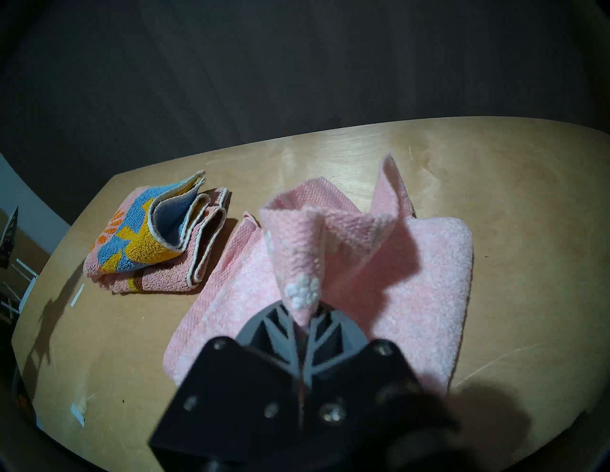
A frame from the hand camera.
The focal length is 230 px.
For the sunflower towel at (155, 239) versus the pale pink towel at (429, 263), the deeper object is the sunflower towel.
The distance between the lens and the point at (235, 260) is 24.3 centimeters.
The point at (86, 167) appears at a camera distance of 164.0 centimeters.
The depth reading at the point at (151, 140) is 124.0 centimeters.
